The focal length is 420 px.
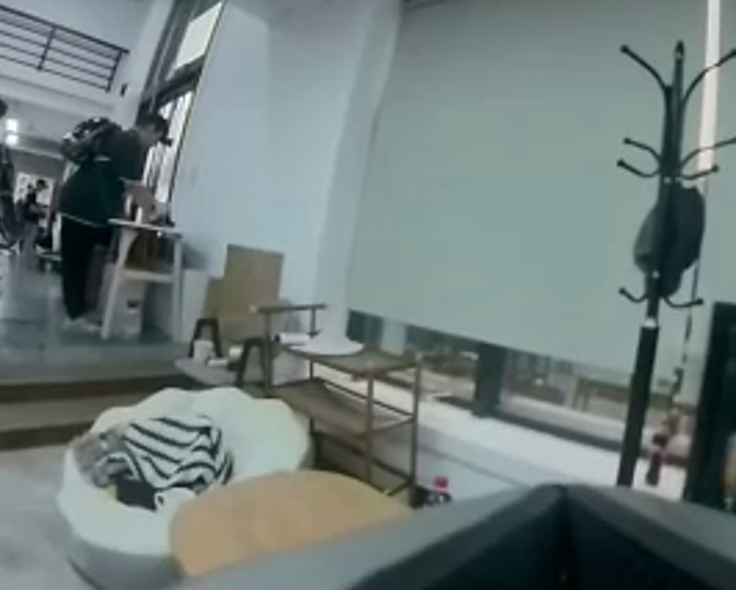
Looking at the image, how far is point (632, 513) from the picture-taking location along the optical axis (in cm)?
7.6

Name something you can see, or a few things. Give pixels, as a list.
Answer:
- table (267, 524)

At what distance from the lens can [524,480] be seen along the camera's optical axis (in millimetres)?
2297

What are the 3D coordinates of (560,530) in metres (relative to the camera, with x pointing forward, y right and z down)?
(0.089, 0.043, 0.060)

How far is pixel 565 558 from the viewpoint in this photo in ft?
0.287

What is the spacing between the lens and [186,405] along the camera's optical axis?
9.807 feet

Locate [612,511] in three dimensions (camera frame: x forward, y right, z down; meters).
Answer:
(0.080, 0.053, 0.053)

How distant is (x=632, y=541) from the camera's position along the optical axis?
0.219 feet

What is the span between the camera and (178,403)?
300.5 centimetres

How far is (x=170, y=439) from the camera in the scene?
274.9cm

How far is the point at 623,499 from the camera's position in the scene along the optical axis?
83 millimetres
